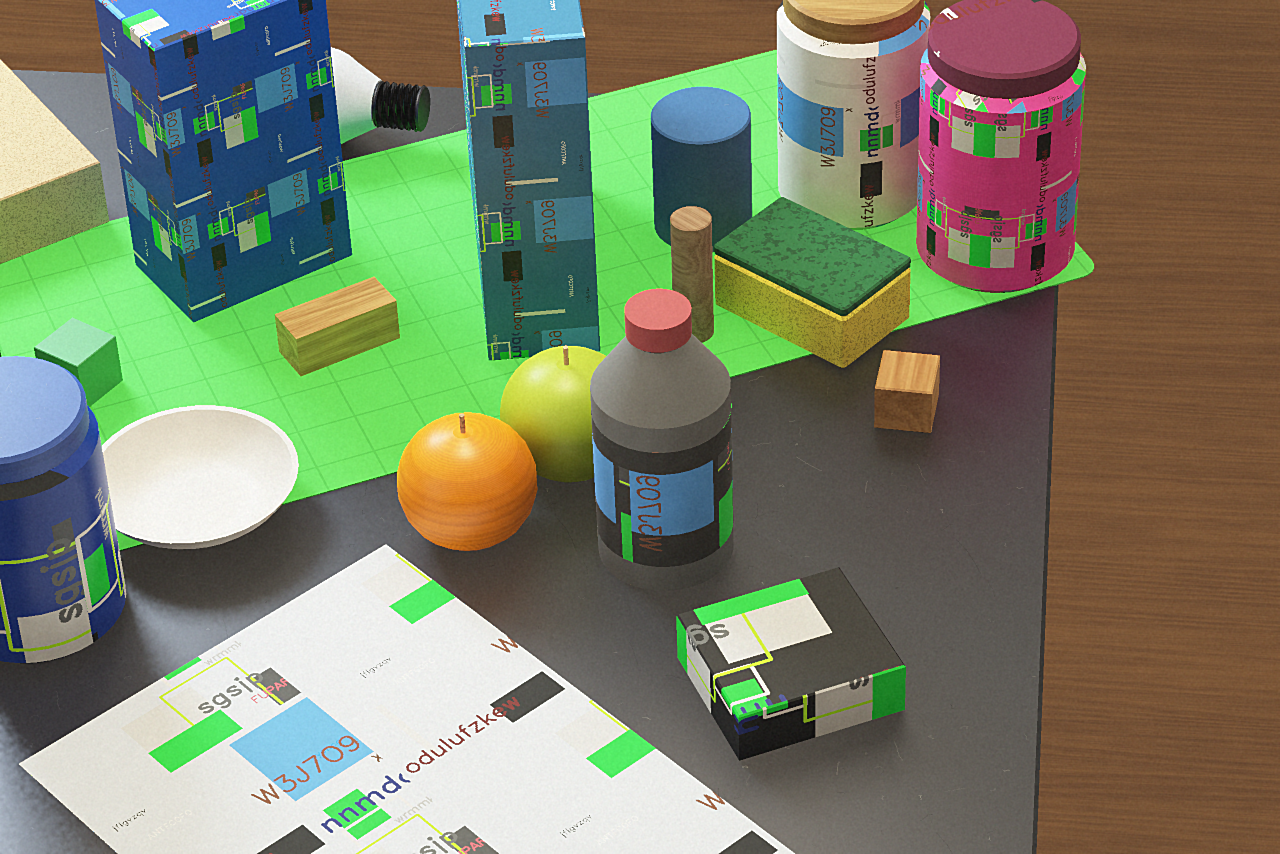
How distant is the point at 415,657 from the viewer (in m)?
1.583

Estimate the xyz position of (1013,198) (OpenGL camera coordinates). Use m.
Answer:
(0.187, 0.114, -1.733)

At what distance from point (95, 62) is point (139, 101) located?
5.125 feet

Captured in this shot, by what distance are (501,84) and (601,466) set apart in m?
0.195

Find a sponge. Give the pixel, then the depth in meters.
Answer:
[812, 281], 1.726 meters

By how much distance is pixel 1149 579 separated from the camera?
2651mm

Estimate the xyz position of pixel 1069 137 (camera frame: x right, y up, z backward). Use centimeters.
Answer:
(21.4, 14.4, -172.8)

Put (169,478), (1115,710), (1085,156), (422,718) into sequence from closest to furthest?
(422,718), (169,478), (1115,710), (1085,156)

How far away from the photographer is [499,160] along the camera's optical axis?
167.0 centimetres

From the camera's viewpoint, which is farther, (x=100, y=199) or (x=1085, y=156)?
(x=1085, y=156)

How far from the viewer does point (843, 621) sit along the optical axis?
1552 millimetres

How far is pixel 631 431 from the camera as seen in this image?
1.555 m

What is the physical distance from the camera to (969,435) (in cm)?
169.3

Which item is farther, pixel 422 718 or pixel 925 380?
pixel 925 380

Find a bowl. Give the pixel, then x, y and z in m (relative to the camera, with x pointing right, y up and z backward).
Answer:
[197,475], at (-0.215, -0.024, -1.680)

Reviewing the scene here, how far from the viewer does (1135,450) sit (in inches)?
108.99

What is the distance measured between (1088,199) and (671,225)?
137.4 cm

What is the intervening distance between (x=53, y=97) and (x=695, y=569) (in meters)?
0.549

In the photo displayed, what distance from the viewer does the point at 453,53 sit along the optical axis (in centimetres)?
324.0
